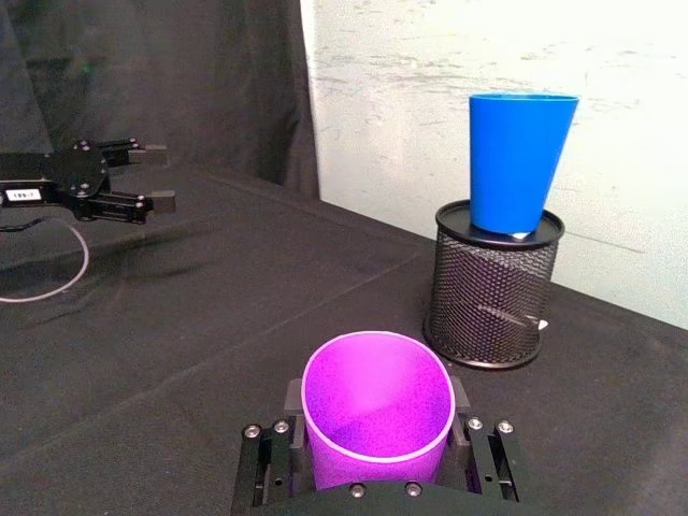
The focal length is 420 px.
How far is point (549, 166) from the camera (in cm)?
25.2
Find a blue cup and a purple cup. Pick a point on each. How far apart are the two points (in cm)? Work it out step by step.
Blue cup: pixel (519, 131), depth ≈ 23.9 cm
Purple cup: pixel (376, 389), depth ≈ 17.1 cm
Gap in the image plane ≈ 15.2 cm
Depth gap = 23.9 - 17.1 = 6.8 cm
Total distance = √(gap in the image plane² + depth gap²) = √(15.2² + 6.8²) = 16.7 cm
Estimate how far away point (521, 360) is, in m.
0.299
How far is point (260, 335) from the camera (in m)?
0.338
